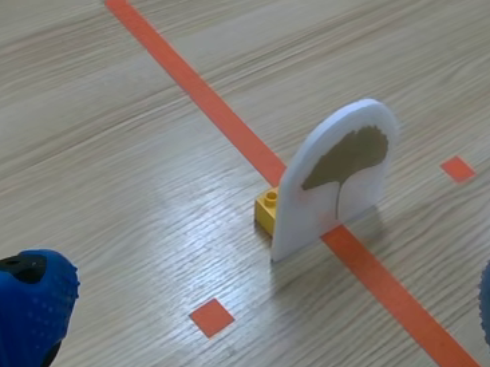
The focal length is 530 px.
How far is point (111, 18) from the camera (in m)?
0.469
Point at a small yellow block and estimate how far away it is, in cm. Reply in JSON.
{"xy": [264, 214], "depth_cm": 33.9}
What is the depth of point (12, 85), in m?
0.420
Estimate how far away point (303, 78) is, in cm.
43.3
